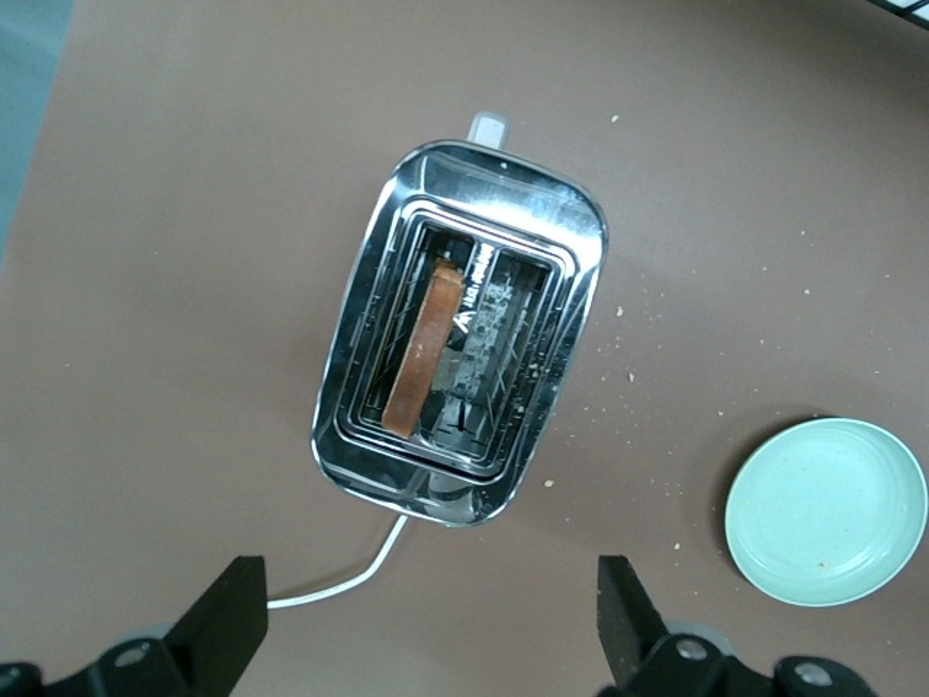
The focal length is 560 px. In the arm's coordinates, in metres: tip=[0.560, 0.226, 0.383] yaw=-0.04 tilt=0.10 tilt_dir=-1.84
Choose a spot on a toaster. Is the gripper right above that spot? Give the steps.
Toaster: at (465, 363)
Going straight down, the gripper lands at: (461, 385)
Error right in the picture ≈ 0.003 m
Error up in the picture ≈ 0.014 m
Picture right, in the arm's axes = (cos(yaw), sin(yaw)) = (cos(-0.04), sin(-0.04)) = (0.999, -0.040)
Picture up, in the arm's axes = (-sin(yaw), cos(yaw)) = (0.040, 0.999)
Move = error right × picture right + error up × picture up = 0.003 × (0.999, -0.040) + 0.014 × (0.040, 0.999) = (0.004, 0.014) m
Target = tip + move = (0.560, 0.226) + (0.004, 0.014) = (0.564, 0.240) m
Length of the move = √(0.004² + 0.014²) = 0.015 m
Lined up (within 0.02 m)? 0.015 < 0.02, so yes
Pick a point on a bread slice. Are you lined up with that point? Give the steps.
Bread slice: at (421, 349)
Going straight down, the gripper lands at: (461, 385)
Error right in the picture ≈ -0.018 m
Error up in the picture ≈ 0.036 m
Picture right, in the arm's axes = (cos(yaw), sin(yaw)) = (cos(-0.04), sin(-0.04)) = (0.999, -0.040)
Picture up, in the arm's axes = (-sin(yaw), cos(yaw)) = (0.040, 0.999)
Move = error right × picture right + error up × picture up = -0.018 × (0.999, -0.040) + 0.036 × (0.040, 0.999) = (-0.017, 0.037) m
Target = tip + move = (0.560, 0.226) + (-0.017, 0.037) = (0.543, 0.263) m
Length of the move = √((-0.017)² + 0.037²) = 0.041 m
Lined up (within 0.02 m)? 0.041 ≥ 0.02, so no
